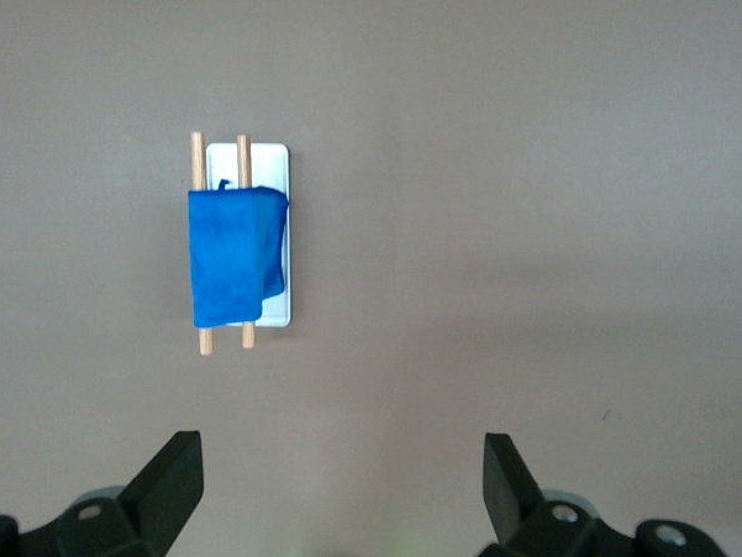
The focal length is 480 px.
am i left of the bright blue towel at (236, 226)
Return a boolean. False
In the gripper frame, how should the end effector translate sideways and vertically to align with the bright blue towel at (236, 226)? Left 14.0 cm, up 9.1 cm.
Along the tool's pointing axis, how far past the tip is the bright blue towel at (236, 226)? Roughly 36.7 cm.
